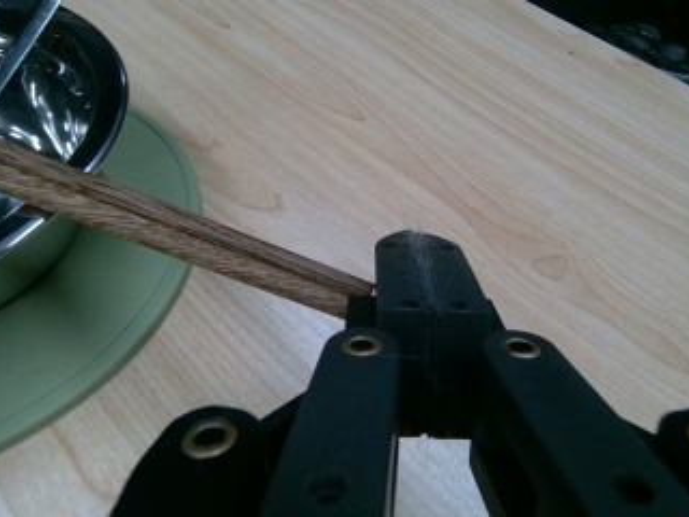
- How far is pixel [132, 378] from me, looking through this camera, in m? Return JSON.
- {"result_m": 0.139}
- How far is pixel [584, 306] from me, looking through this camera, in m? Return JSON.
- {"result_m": 0.162}
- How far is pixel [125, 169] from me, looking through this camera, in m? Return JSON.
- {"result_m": 0.181}
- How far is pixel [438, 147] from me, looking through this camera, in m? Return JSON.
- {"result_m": 0.207}
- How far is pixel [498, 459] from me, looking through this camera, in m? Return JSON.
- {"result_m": 0.069}
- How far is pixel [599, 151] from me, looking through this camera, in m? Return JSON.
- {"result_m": 0.213}
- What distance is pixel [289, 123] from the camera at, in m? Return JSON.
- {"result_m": 0.209}
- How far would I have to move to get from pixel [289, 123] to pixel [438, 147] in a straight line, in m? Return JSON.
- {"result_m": 0.067}
